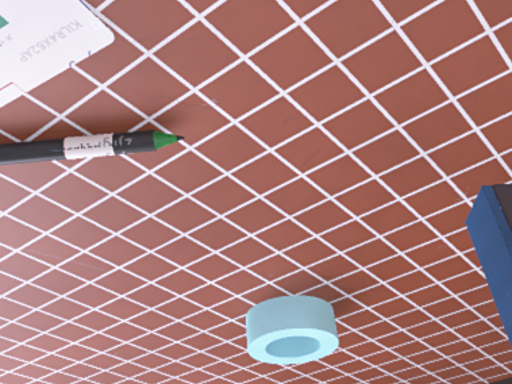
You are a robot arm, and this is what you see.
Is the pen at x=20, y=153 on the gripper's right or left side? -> left
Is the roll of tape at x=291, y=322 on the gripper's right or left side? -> right
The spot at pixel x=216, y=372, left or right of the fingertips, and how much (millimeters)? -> left: 7 millimetres
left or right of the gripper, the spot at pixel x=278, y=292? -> right
